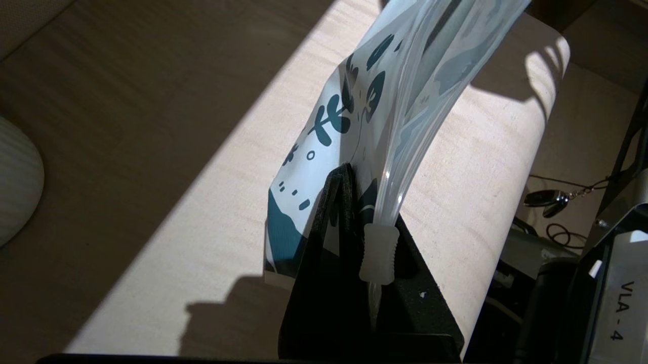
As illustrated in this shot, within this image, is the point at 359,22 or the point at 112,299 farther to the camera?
the point at 359,22

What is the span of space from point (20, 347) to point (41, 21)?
199 mm

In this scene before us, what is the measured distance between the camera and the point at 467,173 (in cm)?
23.9

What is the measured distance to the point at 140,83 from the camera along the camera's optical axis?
21.7cm

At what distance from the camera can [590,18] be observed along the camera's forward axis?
1.150 meters

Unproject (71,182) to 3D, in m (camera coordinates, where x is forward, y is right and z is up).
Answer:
(0.188, -0.147, 0.001)

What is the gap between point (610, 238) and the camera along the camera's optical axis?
0.378 metres

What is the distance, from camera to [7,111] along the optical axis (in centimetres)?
19.5

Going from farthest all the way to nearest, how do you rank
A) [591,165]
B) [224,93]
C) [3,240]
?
[591,165]
[224,93]
[3,240]

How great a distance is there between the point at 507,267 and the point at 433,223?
695 millimetres

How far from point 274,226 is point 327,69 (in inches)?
4.98

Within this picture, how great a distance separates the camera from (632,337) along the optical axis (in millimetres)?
302

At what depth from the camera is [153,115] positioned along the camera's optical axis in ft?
0.693

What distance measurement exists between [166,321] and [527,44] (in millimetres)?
347

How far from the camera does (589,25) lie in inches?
46.02

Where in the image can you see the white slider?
(377, 253)

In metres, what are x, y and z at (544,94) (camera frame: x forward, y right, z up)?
(0.276, 0.183, 0.076)

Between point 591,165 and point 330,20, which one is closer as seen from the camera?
point 330,20
